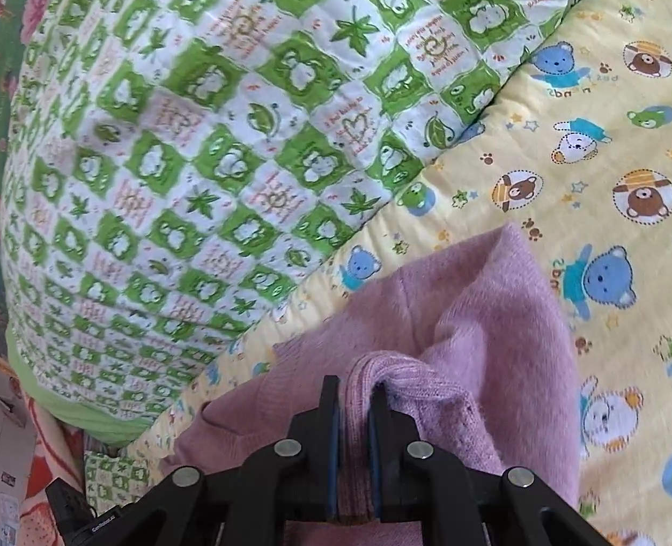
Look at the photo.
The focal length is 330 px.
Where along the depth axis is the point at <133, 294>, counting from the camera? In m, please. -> 0.29 m
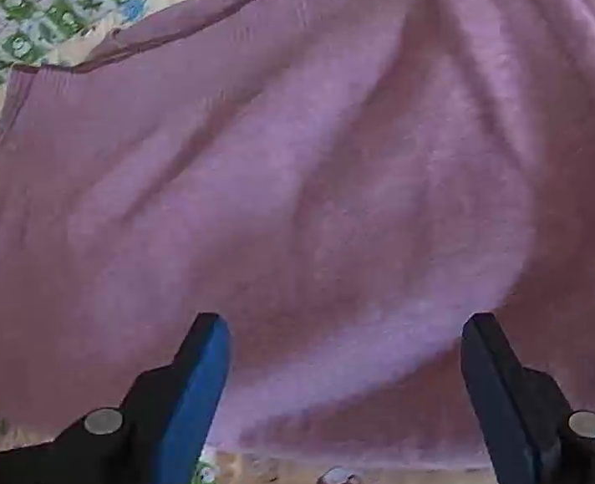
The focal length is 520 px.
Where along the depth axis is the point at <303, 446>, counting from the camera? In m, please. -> 0.20 m
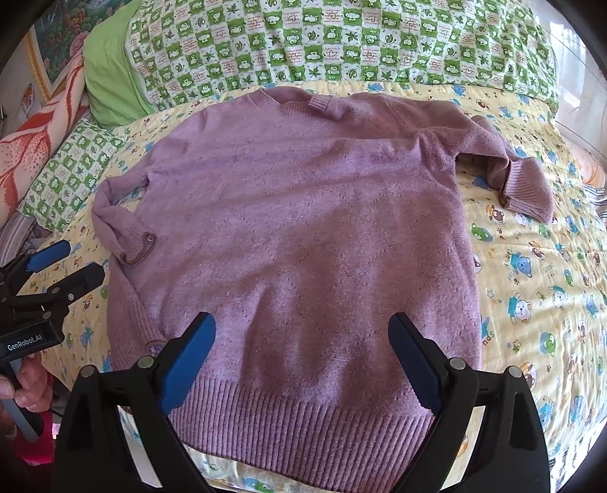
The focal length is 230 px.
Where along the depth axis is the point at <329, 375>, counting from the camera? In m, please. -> 0.15 m
